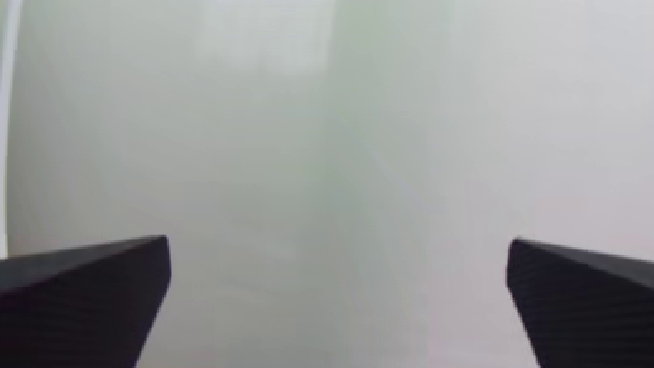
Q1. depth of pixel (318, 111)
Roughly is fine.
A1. Close to 64 cm.

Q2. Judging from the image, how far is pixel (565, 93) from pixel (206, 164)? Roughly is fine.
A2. Close to 42 cm.

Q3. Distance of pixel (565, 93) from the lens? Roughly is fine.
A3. Pixel (565, 93) sits about 58 cm away.

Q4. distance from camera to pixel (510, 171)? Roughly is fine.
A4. The camera is 60 cm from pixel (510, 171).

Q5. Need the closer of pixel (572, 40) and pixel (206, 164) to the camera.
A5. Pixel (572, 40).

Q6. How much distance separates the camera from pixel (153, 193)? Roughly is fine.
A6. Looks like 70 cm.

